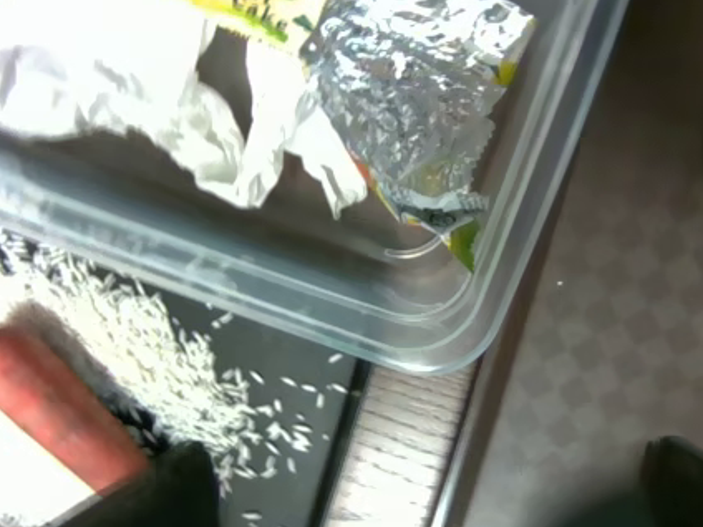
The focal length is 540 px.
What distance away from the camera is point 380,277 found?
0.228 metres

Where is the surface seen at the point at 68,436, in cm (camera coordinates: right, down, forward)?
(-11.4, 7.1, 23.4)

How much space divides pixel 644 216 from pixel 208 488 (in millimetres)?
189

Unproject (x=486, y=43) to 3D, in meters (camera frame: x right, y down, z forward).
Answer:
(0.042, -0.067, 0.162)

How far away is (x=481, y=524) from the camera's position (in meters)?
0.229

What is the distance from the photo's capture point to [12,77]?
0.220 meters

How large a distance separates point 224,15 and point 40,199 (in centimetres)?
7.4

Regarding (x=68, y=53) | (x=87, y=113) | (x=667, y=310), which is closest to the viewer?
(x=68, y=53)

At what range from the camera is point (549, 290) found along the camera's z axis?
0.215 metres

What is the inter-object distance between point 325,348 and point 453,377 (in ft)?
0.185

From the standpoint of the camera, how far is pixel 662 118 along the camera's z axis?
20.1 cm

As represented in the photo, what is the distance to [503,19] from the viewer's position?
15.9 cm

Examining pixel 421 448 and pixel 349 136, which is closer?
pixel 349 136

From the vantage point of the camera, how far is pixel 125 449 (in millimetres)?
242

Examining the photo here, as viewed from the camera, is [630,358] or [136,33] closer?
[136,33]

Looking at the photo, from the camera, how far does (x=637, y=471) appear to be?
0.215m

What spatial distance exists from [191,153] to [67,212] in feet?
0.229

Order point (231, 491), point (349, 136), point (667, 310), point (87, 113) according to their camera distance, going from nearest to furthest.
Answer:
point (349, 136) → point (667, 310) → point (87, 113) → point (231, 491)

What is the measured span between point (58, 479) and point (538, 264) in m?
0.238

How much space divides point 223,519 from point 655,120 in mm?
255

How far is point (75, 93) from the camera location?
0.737ft

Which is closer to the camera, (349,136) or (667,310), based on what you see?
(349,136)

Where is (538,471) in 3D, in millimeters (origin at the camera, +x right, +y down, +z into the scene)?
(81, 91, 223)
